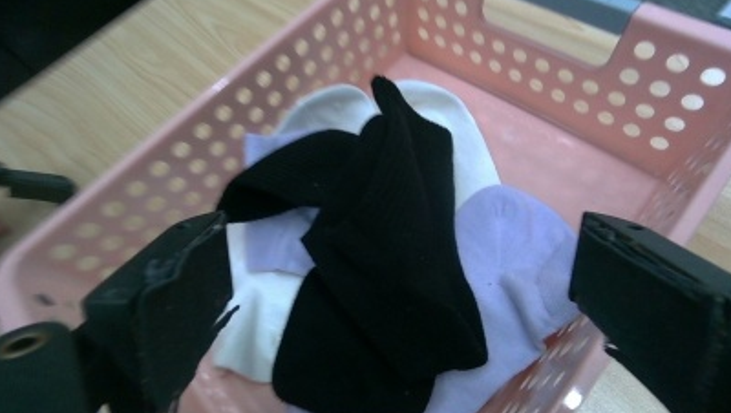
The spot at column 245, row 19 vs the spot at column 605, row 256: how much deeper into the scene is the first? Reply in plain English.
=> Measured from the camera, the spot at column 245, row 19 sits behind the spot at column 605, row 256 by 28.5 centimetres.
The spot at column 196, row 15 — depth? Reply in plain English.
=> Seen from the camera, the spot at column 196, row 15 lies at a depth of 38.2 centimetres.
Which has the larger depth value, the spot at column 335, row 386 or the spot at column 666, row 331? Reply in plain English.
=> Between the spot at column 335, row 386 and the spot at column 666, row 331, the object deeper in the scene is the spot at column 335, row 386.
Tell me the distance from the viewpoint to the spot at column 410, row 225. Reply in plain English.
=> The scene depth at the spot at column 410, row 225 is 18.4 centimetres.
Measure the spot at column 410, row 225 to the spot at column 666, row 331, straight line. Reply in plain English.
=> distance from the spot at column 410, row 225 to the spot at column 666, row 331 is roughly 12.1 centimetres
